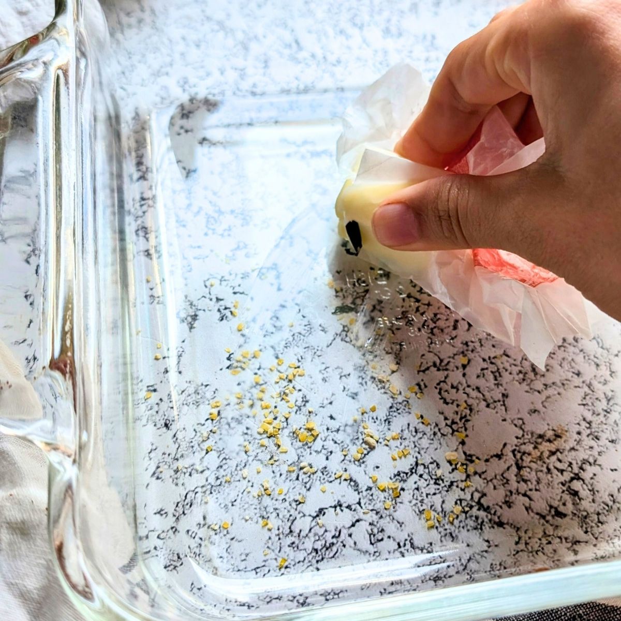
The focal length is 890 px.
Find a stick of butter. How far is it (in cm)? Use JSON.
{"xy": [370, 196], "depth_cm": 25.9}
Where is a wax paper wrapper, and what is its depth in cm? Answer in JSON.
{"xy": [453, 273], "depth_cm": 25.9}
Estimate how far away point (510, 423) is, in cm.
26.6
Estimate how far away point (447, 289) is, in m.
0.261
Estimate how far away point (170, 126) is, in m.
0.305
